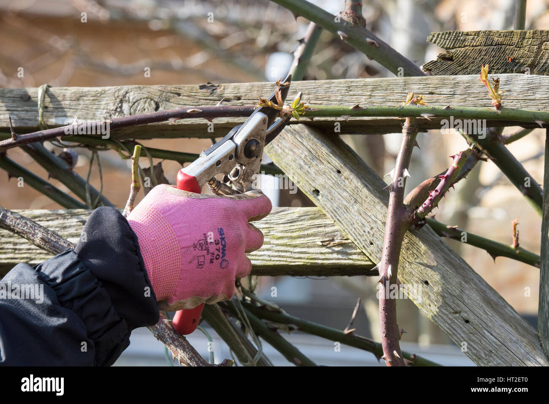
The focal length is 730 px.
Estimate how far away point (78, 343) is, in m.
0.49
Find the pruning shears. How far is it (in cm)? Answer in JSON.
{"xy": [234, 171], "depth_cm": 57.9}
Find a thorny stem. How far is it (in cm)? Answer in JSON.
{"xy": [394, 247], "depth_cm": 55.1}
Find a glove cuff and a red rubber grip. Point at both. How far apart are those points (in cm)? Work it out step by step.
Glove cuff: pixel (157, 250), depth ≈ 52.9 cm
Red rubber grip: pixel (190, 314), depth ≈ 58.3 cm
Difference across the image ≈ 5.8 cm
Depth difference = 58.3 - 52.9 = 5.4 cm
Straight-line distance = sqrt(difference across the image^2 + depth difference^2) = sqrt(5.8^2 + 5.4^2) = 7.9 cm
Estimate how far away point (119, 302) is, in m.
0.51
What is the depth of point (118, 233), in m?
0.51
